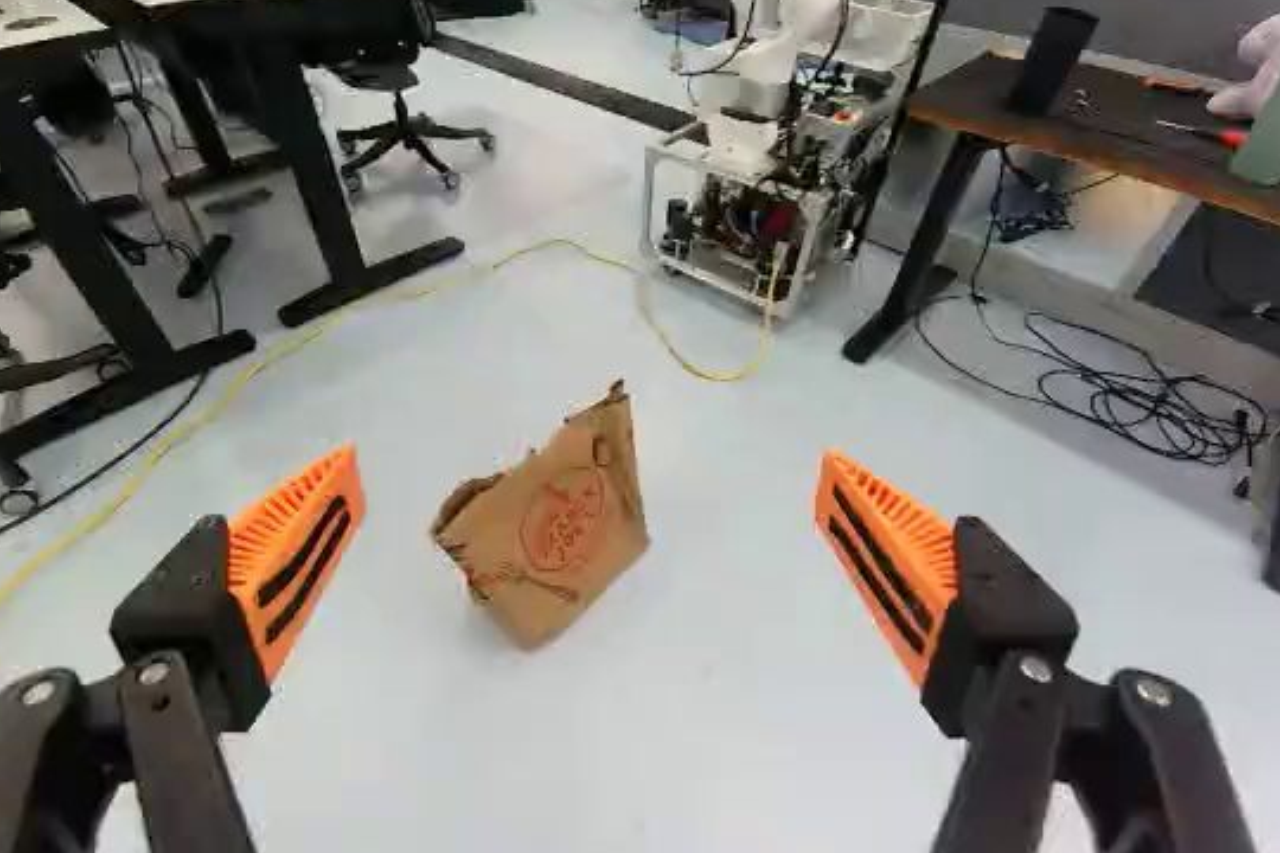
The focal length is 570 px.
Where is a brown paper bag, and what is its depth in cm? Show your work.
Pixel: (539, 536)
Edges: (470, 584), (637, 476)
Size in pixels = √((637 − 470)² + (584 − 476)²) = 199 px
True size ≈ 32.8 cm
Distance from the camera = focal length × true size ÷ size in pixels = 570 × 32.8 ÷ 199 = 93.9 cm
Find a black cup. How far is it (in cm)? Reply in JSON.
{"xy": [1067, 29], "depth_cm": 94.2}
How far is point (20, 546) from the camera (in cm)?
106.0
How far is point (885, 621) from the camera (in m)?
0.14
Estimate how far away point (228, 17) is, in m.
0.99
